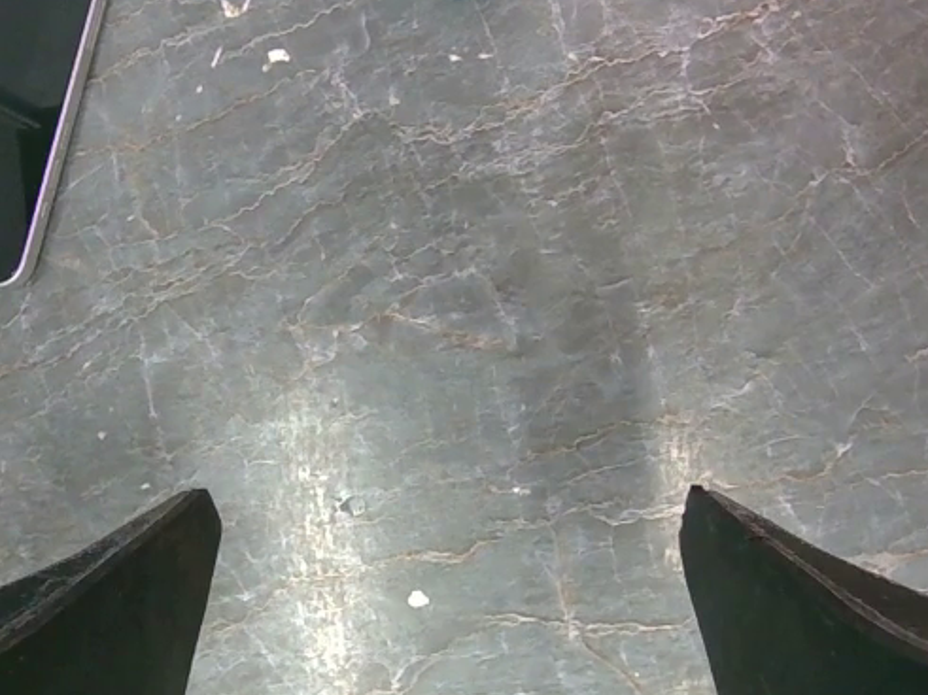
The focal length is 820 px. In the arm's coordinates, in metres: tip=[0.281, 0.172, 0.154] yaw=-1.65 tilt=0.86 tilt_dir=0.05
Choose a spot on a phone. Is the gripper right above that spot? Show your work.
Phone: at (2, 27)
Where the gripper would land: (512, 451)
Gap right in the image ≈ -0.189 m
Gap up in the image ≈ 0.161 m
Image right, in the arm's axes = (cos(yaw), sin(yaw)) = (cos(-1.65), sin(-1.65)) = (-0.079, -0.997)
Image up, in the arm's axes = (-sin(yaw), cos(yaw)) = (0.997, -0.079)
Move = gap right * image right + gap up * image up = -0.189 * (-0.079, -0.997) + 0.161 * (0.997, -0.079) = (0.175, 0.176) m
New position = tip + move = (0.281, 0.172) + (0.175, 0.176) = (0.456, 0.348) m
Length of the move = sqrt(0.175^2 + 0.176^2) = 0.248 m
Lined up (within 0.02 m)? 0.248 >= 0.02, so no
